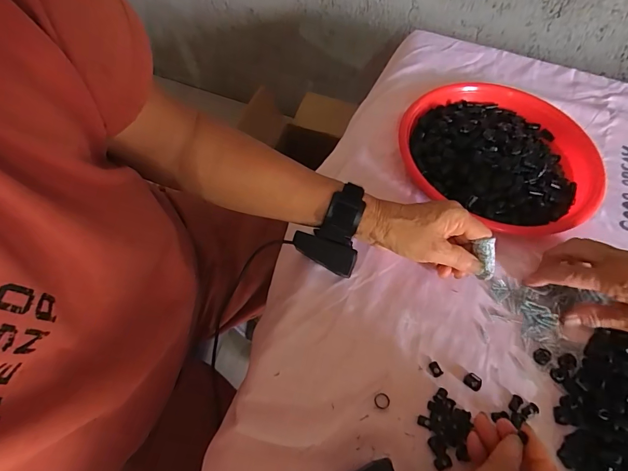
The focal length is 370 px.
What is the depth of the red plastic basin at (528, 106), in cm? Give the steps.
Edges: (406, 109), (599, 207)
Real size ≈ 28.4 cm
Size in the image = √((599 − 406)² + (207 − 109)²) = 216 px
Distance = focal length × real size / size in the image = 370 × 28.4 / 216 = 48.6 cm
